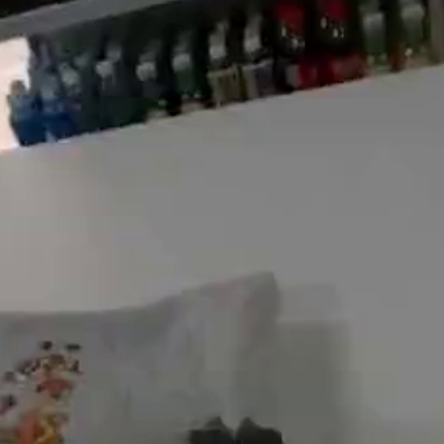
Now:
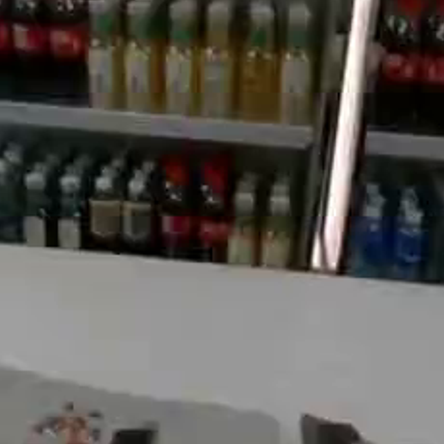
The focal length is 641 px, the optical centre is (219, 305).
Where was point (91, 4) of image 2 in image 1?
out of view
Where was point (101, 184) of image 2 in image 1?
[214, 53]
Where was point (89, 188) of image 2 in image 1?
[203, 61]
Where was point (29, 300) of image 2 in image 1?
[255, 157]
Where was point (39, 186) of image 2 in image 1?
[152, 75]
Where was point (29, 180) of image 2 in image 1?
[140, 72]
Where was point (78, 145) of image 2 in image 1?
[176, 21]
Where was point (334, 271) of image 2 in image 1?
out of view
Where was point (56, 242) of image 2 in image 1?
hidden
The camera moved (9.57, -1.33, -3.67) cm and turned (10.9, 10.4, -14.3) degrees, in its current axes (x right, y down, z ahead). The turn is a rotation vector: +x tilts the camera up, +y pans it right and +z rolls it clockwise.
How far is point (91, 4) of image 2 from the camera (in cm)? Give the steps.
In image 1: out of view, so can't triangulate
Depth ≈ 115.7 cm
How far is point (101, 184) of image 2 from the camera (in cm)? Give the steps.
In image 1: (214, 53)
Lens distortion: small
With the camera's turn undone = (214, 53) rotated by (-10.9, -10.4, 14.3) degrees = (146, 175)
Disparity in x = 146 - 101 = 45 px
Pixels from centre = 146 - 219 = -73 px
Depth = (focal length · move right - pixels from centre · move ahead) / disparity = (641 · 9.57 - (-73) · (-3.67)) / 45 = (6134.37 - 267.91) / 45 = 5866.46 / 45 = 130.4 cm
